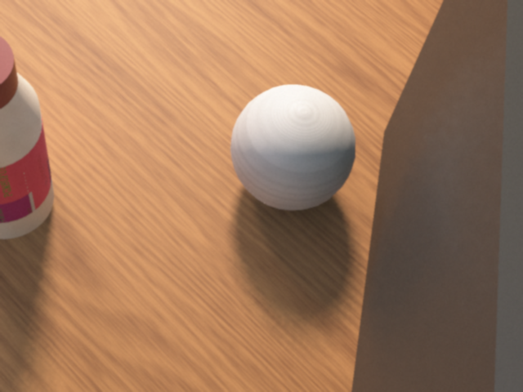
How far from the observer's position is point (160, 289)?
368mm

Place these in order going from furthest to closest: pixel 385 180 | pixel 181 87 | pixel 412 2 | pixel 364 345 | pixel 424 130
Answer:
1. pixel 412 2
2. pixel 181 87
3. pixel 385 180
4. pixel 364 345
5. pixel 424 130

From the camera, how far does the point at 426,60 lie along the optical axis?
13.85 inches

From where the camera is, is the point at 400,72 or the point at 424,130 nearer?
the point at 424,130

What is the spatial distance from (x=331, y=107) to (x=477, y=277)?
163 mm

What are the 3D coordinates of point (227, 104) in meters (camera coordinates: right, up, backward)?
(-0.017, 0.046, -0.423)

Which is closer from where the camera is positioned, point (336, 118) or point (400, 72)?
point (336, 118)

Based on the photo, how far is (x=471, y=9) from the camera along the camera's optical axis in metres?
0.290

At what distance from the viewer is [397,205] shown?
34.5 centimetres

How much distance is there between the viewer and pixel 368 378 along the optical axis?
325 millimetres

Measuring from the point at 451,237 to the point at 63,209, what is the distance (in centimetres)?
19.8

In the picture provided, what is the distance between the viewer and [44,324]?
0.353m

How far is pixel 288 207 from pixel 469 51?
12.2cm

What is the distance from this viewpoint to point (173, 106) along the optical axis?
1.372 ft

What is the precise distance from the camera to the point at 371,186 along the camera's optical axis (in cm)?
40.9

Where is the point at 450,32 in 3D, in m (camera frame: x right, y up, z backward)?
(0.071, 0.062, -0.316)

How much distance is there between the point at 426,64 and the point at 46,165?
16.5 centimetres

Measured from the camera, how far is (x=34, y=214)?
1.198 feet

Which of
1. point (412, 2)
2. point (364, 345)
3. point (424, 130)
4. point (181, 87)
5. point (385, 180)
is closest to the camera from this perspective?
point (424, 130)

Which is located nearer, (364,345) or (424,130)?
(424,130)

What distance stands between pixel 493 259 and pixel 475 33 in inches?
3.95

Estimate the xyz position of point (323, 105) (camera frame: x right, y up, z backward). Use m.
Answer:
(0.027, 0.039, -0.361)

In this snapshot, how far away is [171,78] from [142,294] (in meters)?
0.119
